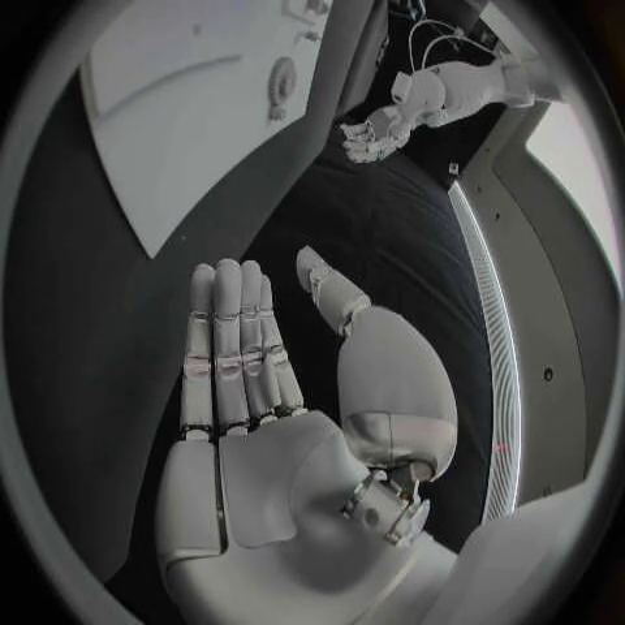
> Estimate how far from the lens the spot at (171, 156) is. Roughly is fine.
Around 0.10 metres
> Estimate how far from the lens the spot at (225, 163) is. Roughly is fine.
Around 0.18 metres
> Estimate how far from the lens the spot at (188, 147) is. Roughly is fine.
Around 0.11 metres
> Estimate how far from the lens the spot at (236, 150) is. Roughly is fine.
Around 0.18 metres
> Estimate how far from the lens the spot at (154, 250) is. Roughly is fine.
Around 0.13 metres
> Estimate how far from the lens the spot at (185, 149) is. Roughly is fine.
Around 0.11 metres
